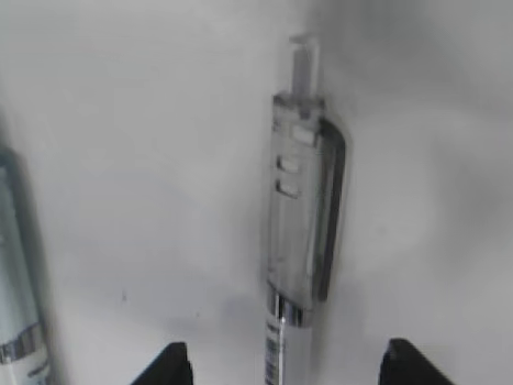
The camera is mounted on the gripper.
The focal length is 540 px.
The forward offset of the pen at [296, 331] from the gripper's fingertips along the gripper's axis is 0.4 inches.
